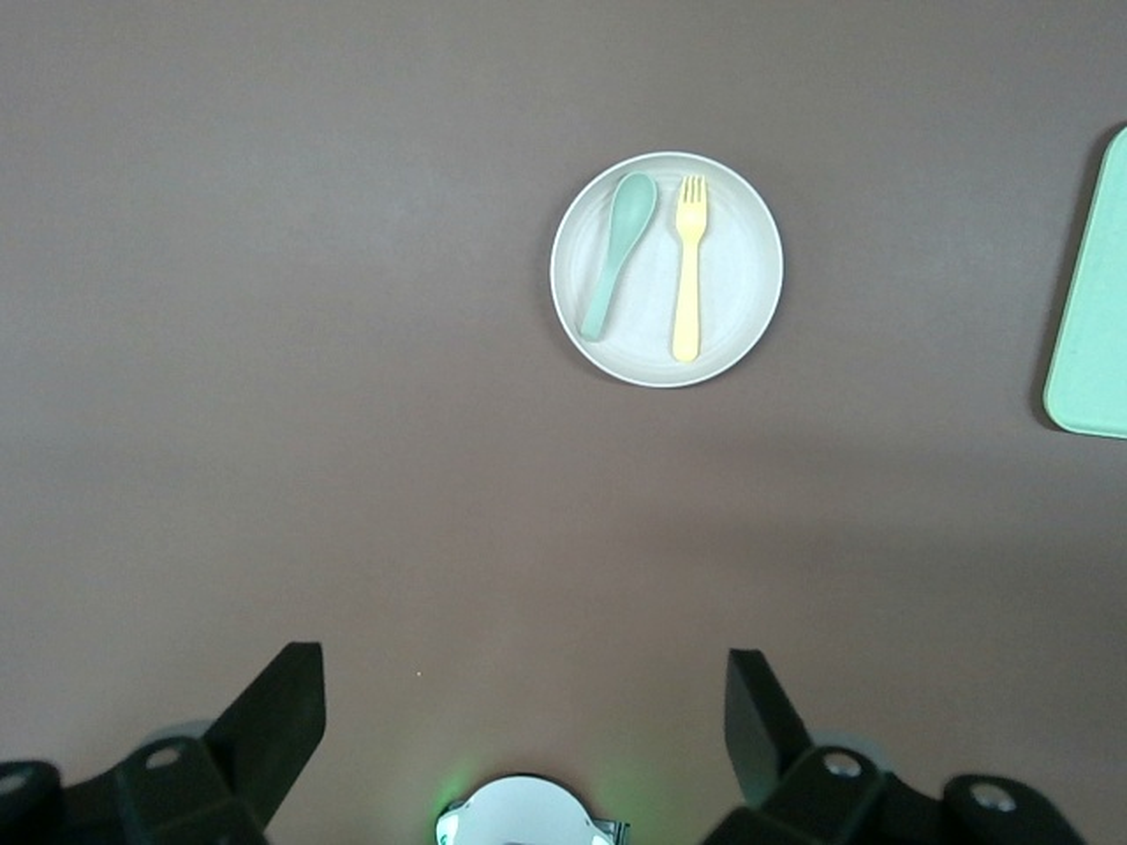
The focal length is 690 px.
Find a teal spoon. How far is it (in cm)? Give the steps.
Position in the image: (636, 194)
Opposite edges: (599, 339), (641, 173)
Size in the image = sqrt((641 - 599)**2 + (339 - 173)**2) = 171 px
Physical size ~ 14.7 cm
Depth = focal length * physical size / size in the image = 690 * 14.7 / 171 = 59.3 cm
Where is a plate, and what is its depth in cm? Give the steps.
Position in the image: (742, 250)
Opposite edges: (667, 152), (667, 386)
Size in the image = 386 - 152 = 234 px
Physical size ~ 20.3 cm
Depth = focal length * physical size / size in the image = 690 * 20.3 / 234 = 59.9 cm
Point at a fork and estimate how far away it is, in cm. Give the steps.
Position in the image: (694, 189)
Opposite edges: (687, 361), (693, 177)
Size in the image = sqrt((693 - 687)**2 + (361 - 177)**2) = 184 px
Physical size ~ 16.0 cm
Depth = focal length * physical size / size in the image = 690 * 16.0 / 184 = 60.0 cm
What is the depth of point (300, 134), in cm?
60.9
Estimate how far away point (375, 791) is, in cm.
71.9
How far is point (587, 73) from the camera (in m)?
0.59
